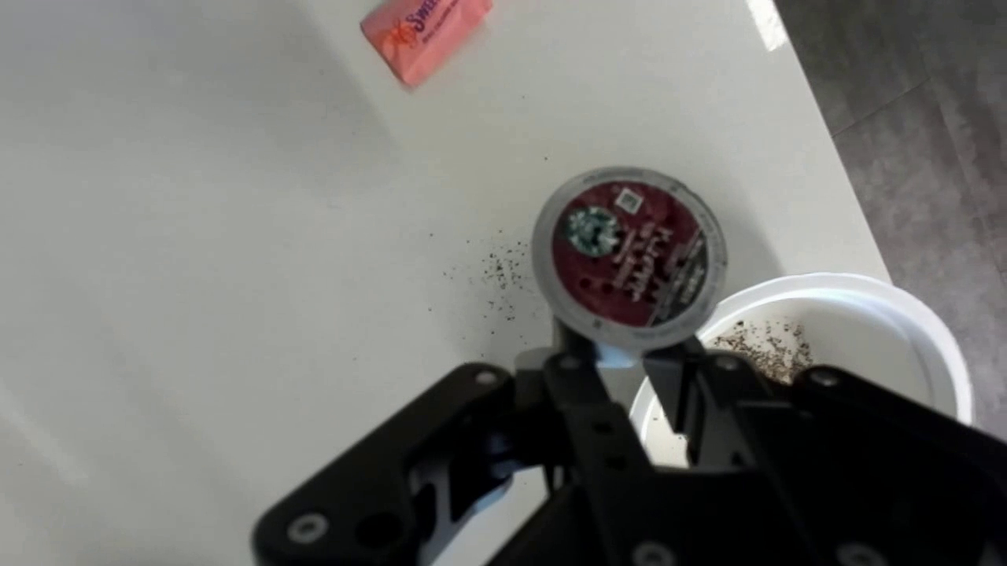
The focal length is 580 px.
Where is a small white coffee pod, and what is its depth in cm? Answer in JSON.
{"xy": [633, 255], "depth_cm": 14.4}
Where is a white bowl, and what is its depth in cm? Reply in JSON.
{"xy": [954, 369], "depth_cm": 24.6}
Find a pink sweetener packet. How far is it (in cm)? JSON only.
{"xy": [425, 35], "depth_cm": 24.0}
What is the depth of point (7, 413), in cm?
27.4
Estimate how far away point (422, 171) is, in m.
0.261
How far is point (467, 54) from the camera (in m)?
0.250
